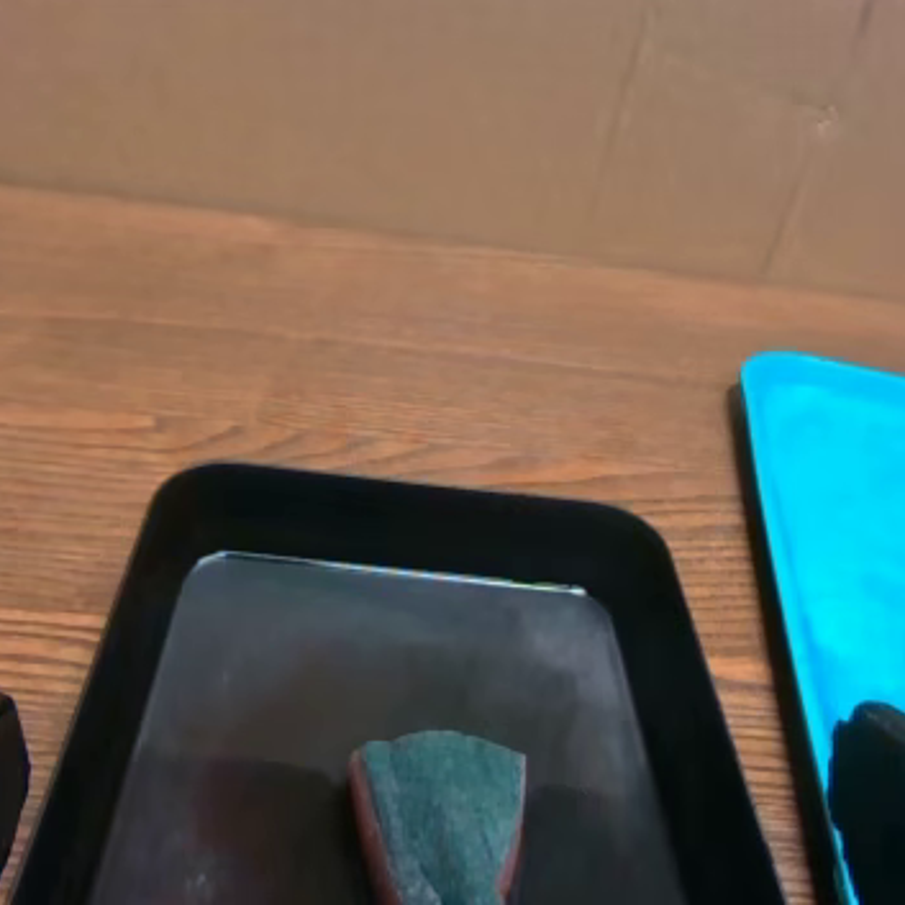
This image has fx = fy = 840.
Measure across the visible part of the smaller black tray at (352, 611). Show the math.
True size ≈ 18.9 cm
Opposite edges: (88, 685), (711, 685)
Size in pixels = 711 - 88 = 623 px
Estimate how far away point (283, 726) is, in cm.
26.8
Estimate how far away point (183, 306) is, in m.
0.472
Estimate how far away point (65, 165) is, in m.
0.566
